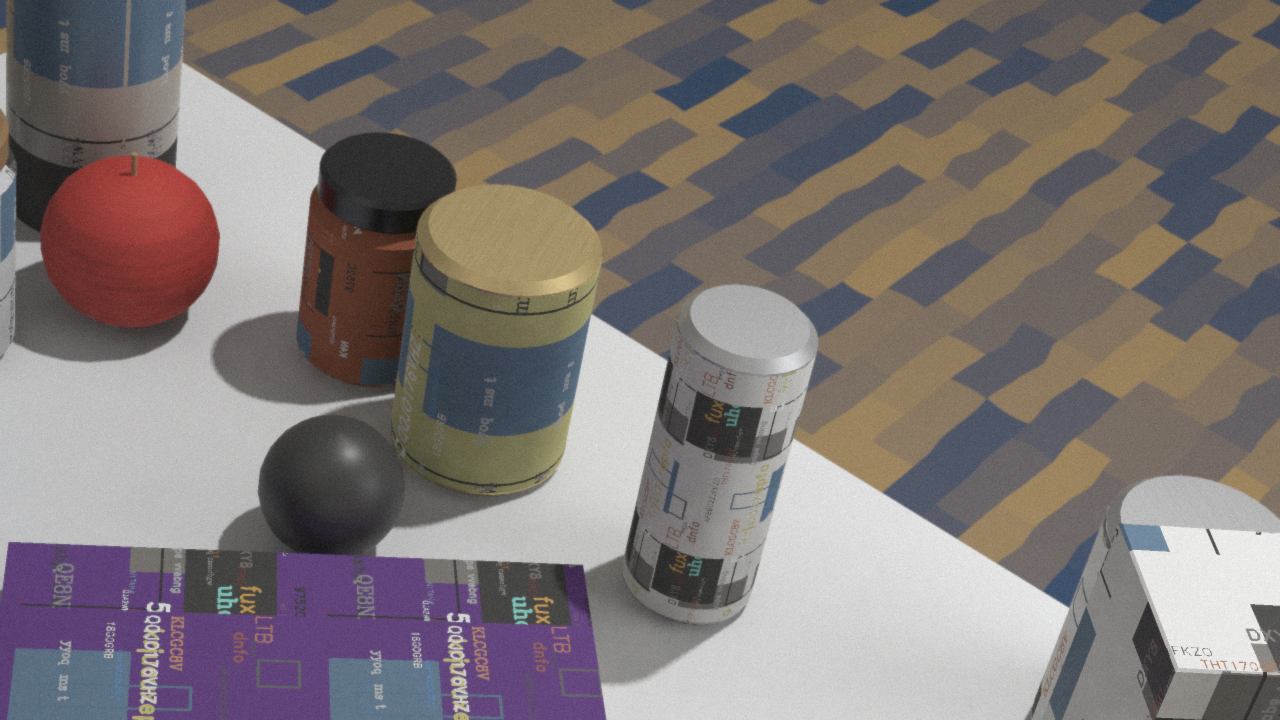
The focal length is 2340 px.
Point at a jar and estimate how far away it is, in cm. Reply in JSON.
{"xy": [365, 252], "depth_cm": 95.8}
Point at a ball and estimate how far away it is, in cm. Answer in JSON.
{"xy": [331, 486], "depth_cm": 88.1}
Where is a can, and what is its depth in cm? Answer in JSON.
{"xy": [718, 452], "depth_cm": 86.6}
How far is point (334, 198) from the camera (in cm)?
95.4
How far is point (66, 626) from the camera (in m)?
0.833
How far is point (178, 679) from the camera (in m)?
0.822
